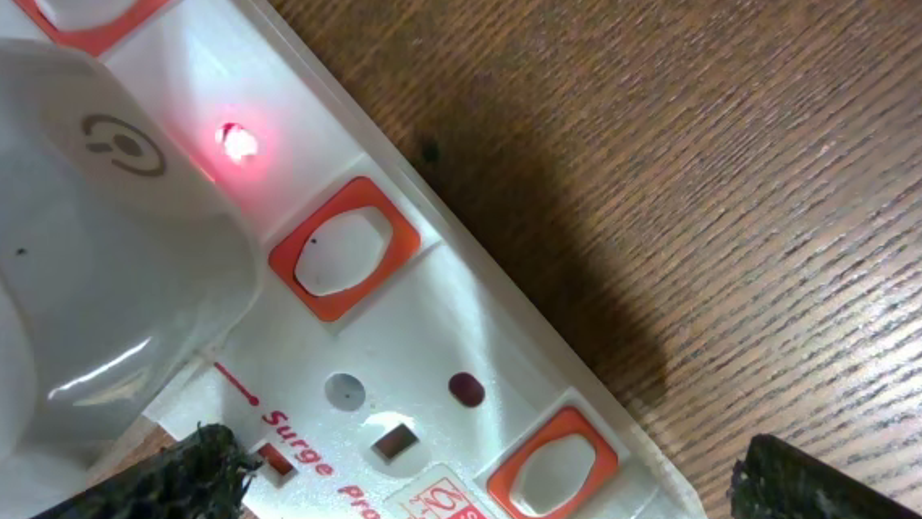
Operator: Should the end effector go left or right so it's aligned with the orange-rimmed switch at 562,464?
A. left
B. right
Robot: B. right
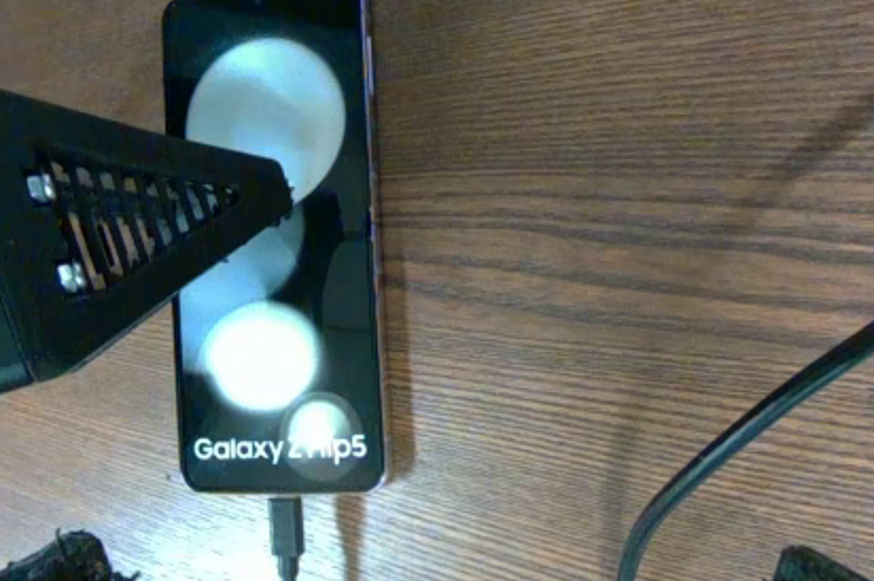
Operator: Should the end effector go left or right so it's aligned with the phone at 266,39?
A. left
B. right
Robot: A. left
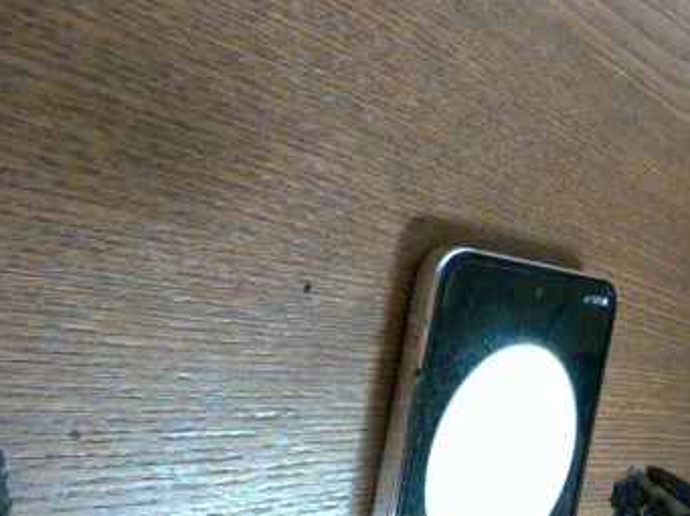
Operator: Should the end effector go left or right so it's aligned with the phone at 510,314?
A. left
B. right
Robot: B. right
